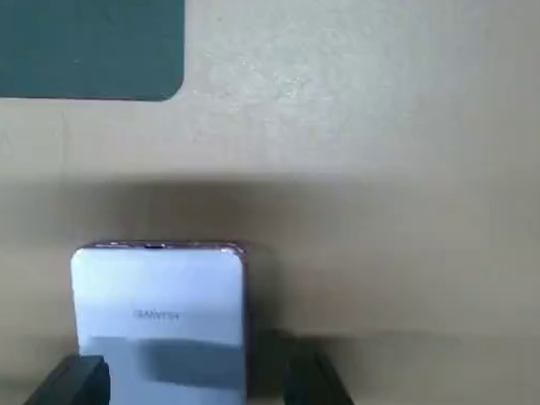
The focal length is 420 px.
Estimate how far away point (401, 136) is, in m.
0.170
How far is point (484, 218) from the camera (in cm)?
17.5
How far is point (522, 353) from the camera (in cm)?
18.7
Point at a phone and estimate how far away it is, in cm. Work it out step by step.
Pixel: (160, 306)
Edge pixels: (78, 335), (245, 335)
Size in pixels = 245 - 78 = 167 px
Physical size ≈ 7.1 cm
Depth = focal length * physical size / size in pixels = 420 * 7.1 / 167 = 17.9 cm
